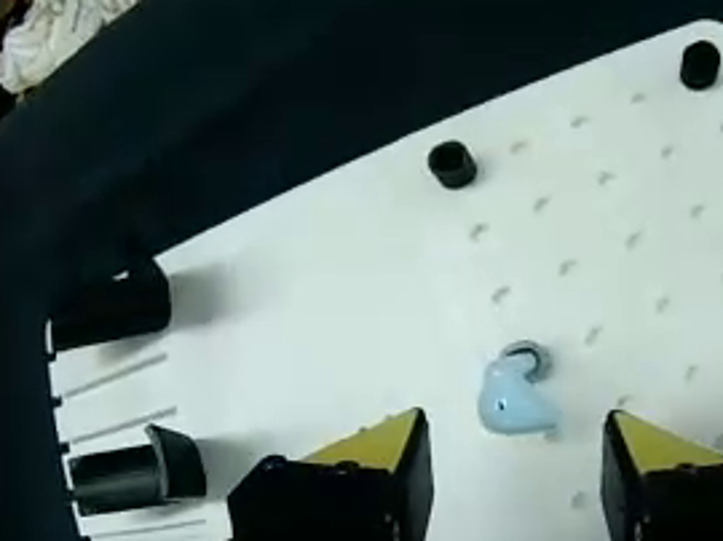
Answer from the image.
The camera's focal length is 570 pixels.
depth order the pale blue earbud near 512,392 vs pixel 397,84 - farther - Pixel 397,84.
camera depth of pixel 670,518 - 7.1 cm.
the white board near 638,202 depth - 14.1 cm.
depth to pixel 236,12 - 24.2 cm.
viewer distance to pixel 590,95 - 15.3 cm.
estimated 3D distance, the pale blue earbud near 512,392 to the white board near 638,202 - 6.8 cm.
